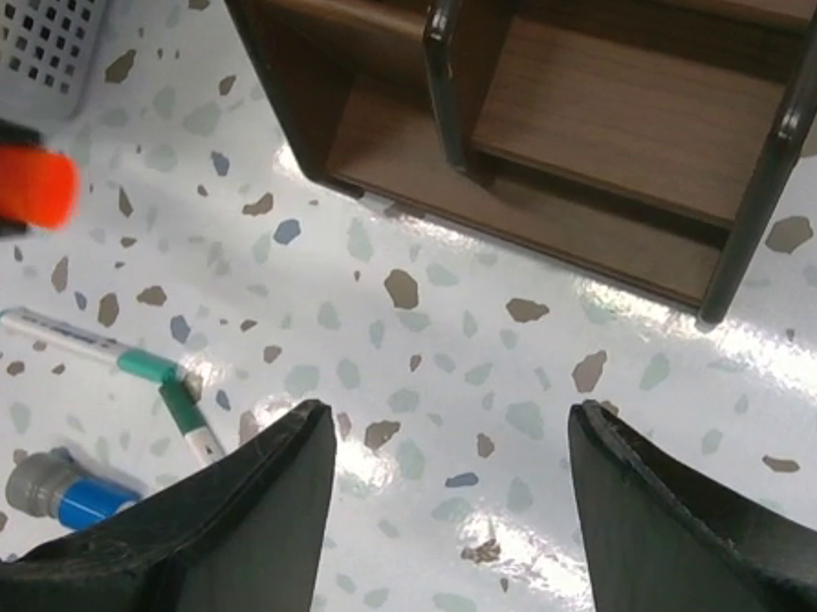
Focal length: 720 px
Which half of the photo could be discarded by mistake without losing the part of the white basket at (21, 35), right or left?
Right
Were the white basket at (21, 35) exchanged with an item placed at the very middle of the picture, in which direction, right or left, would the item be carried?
Left
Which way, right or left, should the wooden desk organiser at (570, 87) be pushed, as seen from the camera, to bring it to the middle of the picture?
Left
